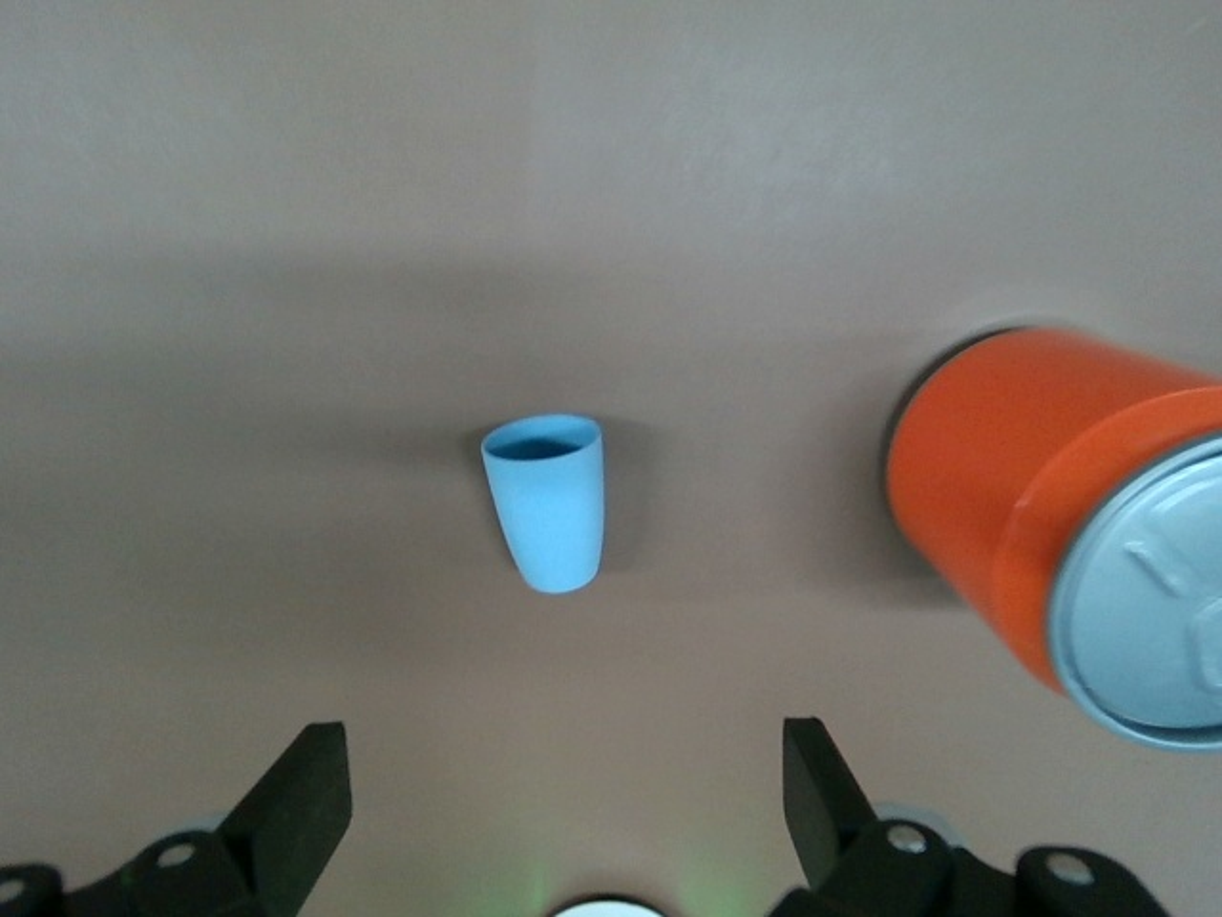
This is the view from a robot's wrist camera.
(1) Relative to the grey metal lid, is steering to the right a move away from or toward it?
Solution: Toward
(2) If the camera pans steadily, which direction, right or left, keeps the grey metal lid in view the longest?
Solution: Right
